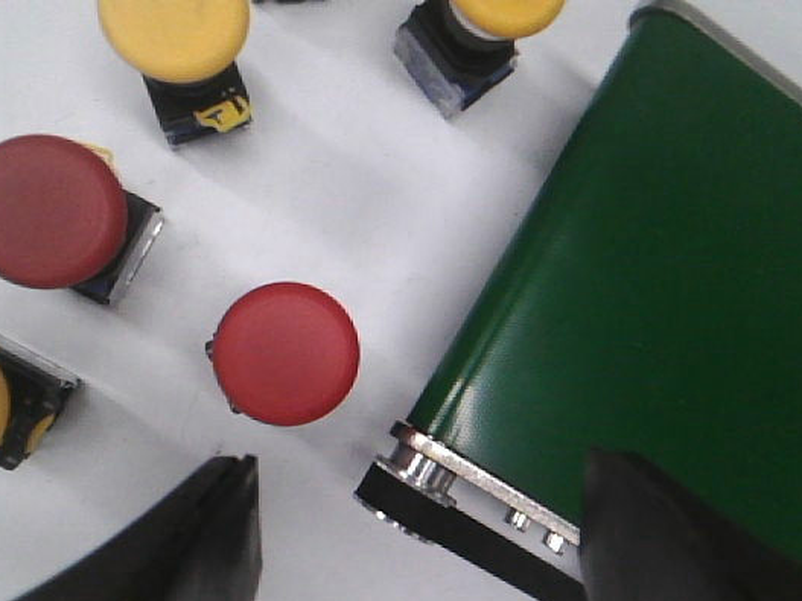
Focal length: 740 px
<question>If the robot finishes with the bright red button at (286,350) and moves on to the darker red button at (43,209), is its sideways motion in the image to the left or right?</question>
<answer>left</answer>
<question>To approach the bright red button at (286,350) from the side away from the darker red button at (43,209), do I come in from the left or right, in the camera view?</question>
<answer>right</answer>
